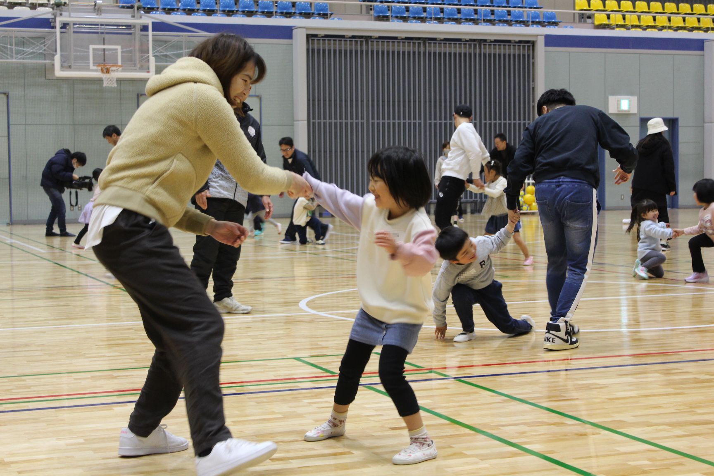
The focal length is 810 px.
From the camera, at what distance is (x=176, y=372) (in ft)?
9.01

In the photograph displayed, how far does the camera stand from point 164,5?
19562 mm

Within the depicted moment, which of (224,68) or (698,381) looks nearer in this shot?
(224,68)

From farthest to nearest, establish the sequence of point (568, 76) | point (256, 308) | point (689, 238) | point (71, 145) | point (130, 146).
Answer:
point (568, 76) > point (71, 145) > point (689, 238) > point (256, 308) > point (130, 146)

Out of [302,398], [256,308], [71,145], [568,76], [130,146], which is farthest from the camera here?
[568,76]

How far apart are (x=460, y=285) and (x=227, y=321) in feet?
6.15

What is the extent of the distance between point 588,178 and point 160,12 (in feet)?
54.8

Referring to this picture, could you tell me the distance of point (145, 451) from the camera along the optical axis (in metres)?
3.04

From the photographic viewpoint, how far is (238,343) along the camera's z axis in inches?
204

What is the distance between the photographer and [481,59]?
21.7m

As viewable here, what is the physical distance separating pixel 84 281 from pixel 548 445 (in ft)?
21.5

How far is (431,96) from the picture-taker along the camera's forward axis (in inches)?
847

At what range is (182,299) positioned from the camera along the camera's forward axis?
2.57 m

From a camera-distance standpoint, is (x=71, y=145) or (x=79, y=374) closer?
(x=79, y=374)

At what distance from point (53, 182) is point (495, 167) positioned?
348 inches

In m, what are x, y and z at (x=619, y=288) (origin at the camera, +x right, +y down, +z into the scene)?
(2.46, 0.47, 7.62)

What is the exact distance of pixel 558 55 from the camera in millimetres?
22250

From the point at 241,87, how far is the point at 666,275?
277 inches

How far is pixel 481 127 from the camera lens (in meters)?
21.8

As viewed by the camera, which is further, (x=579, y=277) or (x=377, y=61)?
(x=377, y=61)

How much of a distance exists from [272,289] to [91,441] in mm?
4695

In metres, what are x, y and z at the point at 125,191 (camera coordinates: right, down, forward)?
(-0.74, -0.15, 2.59)

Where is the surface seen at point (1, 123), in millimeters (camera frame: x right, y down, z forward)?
(-8047, -2583, 18375)
